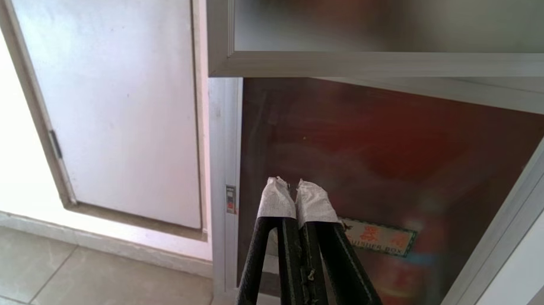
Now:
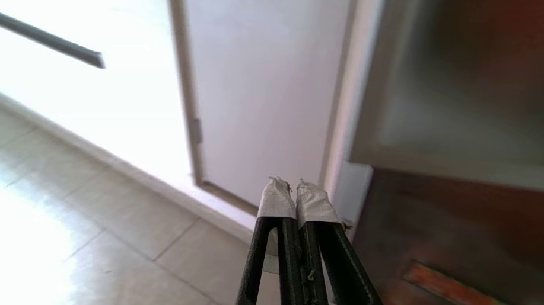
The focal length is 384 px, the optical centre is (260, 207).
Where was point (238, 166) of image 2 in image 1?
[110, 175]
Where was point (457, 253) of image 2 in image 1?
[337, 191]
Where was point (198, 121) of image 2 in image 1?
[53, 133]
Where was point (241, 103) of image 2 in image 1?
[99, 102]
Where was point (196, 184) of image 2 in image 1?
[67, 207]
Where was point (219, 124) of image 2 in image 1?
[79, 131]
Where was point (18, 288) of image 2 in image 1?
out of view
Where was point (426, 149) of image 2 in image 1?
[281, 48]
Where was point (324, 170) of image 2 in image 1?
[201, 156]
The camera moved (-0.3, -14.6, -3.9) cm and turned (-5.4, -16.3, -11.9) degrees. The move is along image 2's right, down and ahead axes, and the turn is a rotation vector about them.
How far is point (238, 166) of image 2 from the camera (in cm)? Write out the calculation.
Same point in image 1: (110, 175)
Lens distortion: small
Without the rotation = (110, 175) rotated by (5.4, 16.3, 11.9) degrees = (237, 123)
Disparity in y = 123 - 166 = -43 px
Pixels from centre = 123 - 207 = -84 px
Depth = (focal length · move down - pixels from centre · move ahead) / disparity = (384 · (-14.6) - (-84) · (-3.9)) / (-43) = (-5606.4 - 327.6) / (-43) = -5934 / (-43) = 138.0 cm
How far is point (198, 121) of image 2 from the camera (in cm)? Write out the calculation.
Same point in image 1: (53, 133)
Lens distortion: small
Without the rotation = (53, 133) rotated by (5.4, 16.3, 11.9) degrees = (195, 76)
Disparity in y = 76 - 121 = -45 px
Pixels from centre = 76 - 207 = -131 px
Depth = (focal length · move down - pixels from centre · move ahead) / disparity = (384 · (-14.6) - (-131) · (-3.9)) / (-45) = (-5606.4 - 510.9) / (-45) = -6117.3 / (-45) = 135.9 cm
